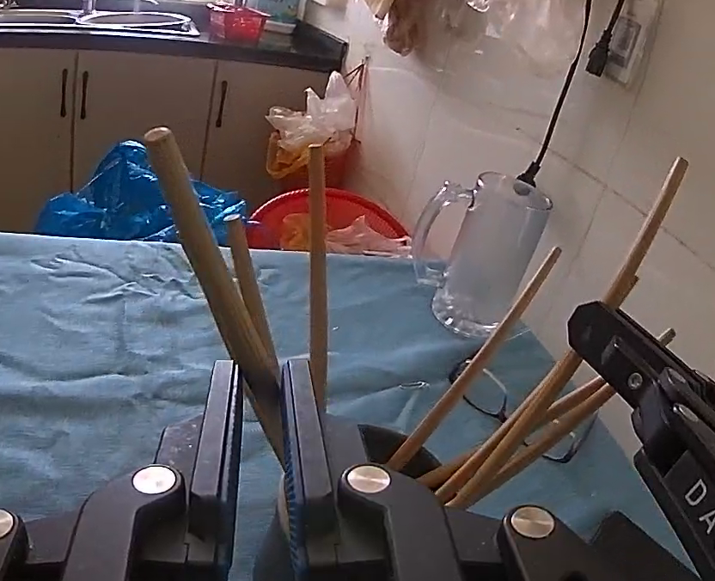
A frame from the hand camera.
Of point (288, 155) and point (571, 28), the one in front from the camera's view is point (571, 28).
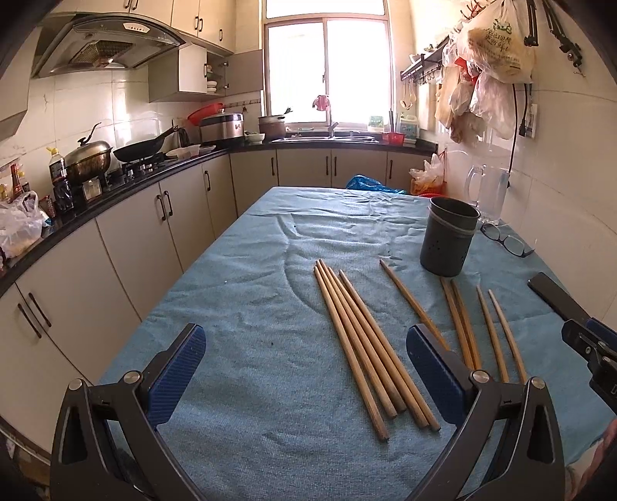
Of point (181, 303) and point (206, 160), the one in front from the camera's view is point (181, 303).
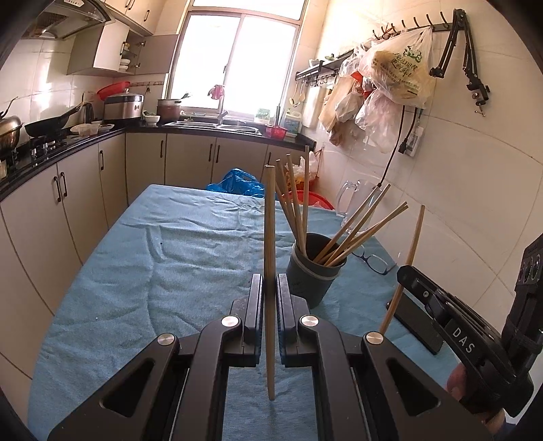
Of point (255, 95) and point (114, 184), the one in front from the camera's view is point (114, 184).
